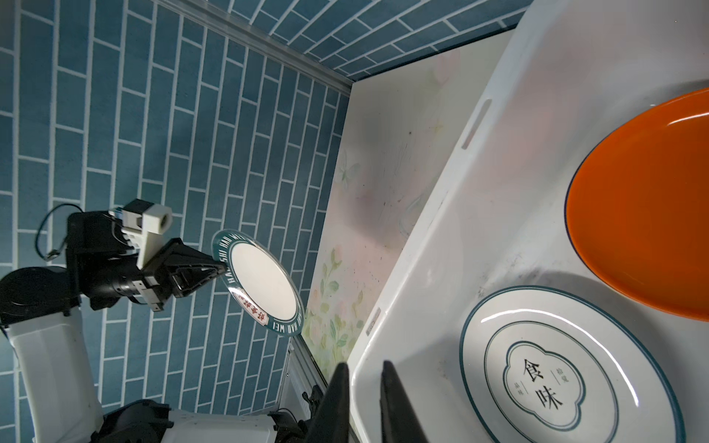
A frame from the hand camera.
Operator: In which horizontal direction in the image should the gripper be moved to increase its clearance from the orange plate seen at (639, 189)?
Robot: left
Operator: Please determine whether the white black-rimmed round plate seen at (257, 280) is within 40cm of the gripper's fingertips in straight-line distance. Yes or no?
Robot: yes
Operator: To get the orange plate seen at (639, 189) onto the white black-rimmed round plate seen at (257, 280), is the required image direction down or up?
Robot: down
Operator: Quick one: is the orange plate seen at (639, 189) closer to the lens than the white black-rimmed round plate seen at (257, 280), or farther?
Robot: closer
